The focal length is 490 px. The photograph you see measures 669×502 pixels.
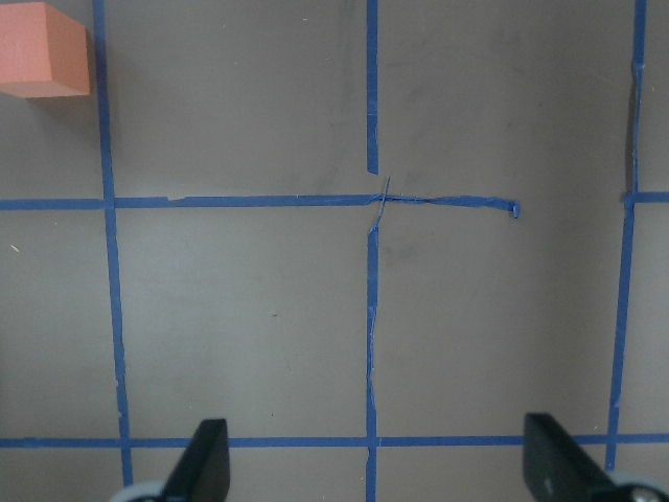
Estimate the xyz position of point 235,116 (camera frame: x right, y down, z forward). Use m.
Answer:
(-0.090, -0.122, 0.435)

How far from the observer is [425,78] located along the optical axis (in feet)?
1.410

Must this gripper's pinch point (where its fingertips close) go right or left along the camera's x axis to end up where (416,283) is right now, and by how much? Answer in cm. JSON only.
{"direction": "right", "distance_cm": 6.3}

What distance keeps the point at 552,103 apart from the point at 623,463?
358 millimetres

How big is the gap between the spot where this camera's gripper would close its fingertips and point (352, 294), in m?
0.297

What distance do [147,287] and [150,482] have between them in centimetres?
19.9

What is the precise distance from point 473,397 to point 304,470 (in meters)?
0.180

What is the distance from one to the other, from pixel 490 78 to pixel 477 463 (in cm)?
36.6

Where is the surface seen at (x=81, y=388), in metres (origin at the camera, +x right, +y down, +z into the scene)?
(-0.247, 0.132, 0.470)

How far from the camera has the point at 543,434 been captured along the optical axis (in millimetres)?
132

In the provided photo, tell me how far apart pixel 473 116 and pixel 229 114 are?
0.218 metres

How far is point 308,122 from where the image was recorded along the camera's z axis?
1.429 feet

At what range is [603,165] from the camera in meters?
0.439

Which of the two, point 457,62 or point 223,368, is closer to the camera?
point 457,62

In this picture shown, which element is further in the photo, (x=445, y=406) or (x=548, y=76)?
(x=445, y=406)

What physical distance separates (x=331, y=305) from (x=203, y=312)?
12.2cm

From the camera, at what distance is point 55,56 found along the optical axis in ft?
1.255

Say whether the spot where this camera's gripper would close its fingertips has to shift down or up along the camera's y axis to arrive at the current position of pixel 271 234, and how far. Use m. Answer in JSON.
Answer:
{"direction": "up", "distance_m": 0.074}

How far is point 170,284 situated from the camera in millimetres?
456

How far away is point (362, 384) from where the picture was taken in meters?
0.468

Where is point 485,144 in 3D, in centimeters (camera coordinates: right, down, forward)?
(13.5, -9.7, 43.7)

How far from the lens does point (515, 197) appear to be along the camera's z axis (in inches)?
17.46

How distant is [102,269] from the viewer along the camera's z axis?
0.454 m

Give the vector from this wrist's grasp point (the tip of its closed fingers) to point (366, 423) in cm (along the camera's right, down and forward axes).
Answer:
(1.8, 10.8, 31.3)

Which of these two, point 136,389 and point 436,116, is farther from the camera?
point 136,389
